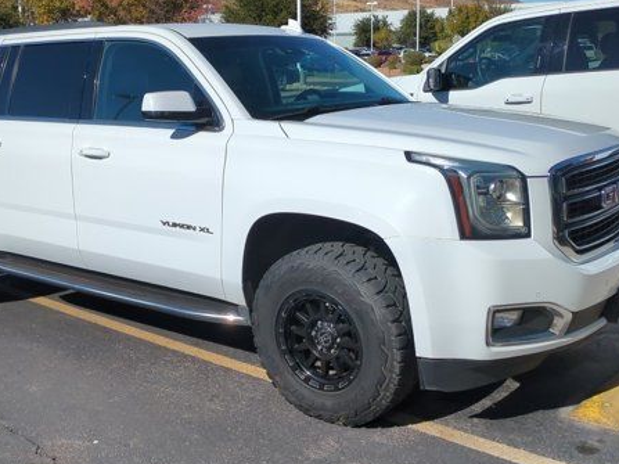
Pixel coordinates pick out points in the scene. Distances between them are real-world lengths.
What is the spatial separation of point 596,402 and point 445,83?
3.12 metres

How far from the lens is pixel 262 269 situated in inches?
167

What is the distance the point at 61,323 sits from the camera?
221 inches

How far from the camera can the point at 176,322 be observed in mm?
5650

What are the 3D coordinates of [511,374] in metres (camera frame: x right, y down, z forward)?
(0.88, 0.62, 3.64)

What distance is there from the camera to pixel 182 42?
4.45 m

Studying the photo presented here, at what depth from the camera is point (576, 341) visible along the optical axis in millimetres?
3647

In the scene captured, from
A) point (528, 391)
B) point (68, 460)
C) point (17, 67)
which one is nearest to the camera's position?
point (68, 460)

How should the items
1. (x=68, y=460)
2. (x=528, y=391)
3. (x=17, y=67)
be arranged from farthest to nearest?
1. (x=17, y=67)
2. (x=528, y=391)
3. (x=68, y=460)

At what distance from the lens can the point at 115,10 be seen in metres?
31.4

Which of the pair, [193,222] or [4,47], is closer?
[193,222]

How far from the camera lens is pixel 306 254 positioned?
12.7 feet

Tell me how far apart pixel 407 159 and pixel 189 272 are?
1.42 meters

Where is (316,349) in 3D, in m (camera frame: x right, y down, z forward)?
(0.03, 0.56, 3.92)

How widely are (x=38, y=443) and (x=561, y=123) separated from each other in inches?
119

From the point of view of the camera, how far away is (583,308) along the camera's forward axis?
363cm

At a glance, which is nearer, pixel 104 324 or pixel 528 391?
pixel 528 391

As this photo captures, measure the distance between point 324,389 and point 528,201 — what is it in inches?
51.1

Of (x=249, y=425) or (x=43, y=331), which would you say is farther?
(x=43, y=331)

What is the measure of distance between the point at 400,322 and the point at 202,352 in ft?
5.98

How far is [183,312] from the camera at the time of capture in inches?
172

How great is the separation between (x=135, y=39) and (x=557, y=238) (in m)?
2.58

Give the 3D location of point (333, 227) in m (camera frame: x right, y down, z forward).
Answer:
(0.11, -0.02, 3.91)
